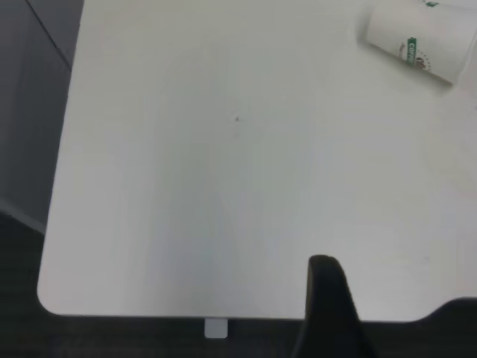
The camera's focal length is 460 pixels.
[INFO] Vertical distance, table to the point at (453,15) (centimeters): 9
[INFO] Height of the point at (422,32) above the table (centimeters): 6
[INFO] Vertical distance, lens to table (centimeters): 50
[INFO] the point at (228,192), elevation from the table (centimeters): 0
